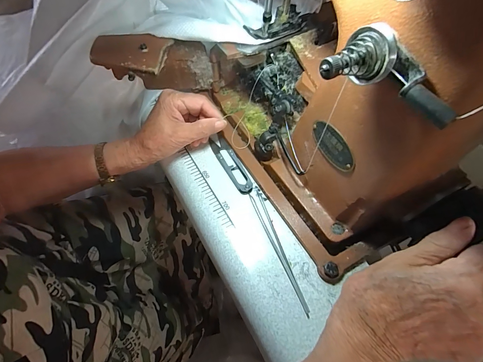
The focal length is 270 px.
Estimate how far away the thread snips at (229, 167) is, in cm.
35.3
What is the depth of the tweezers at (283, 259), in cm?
29.9
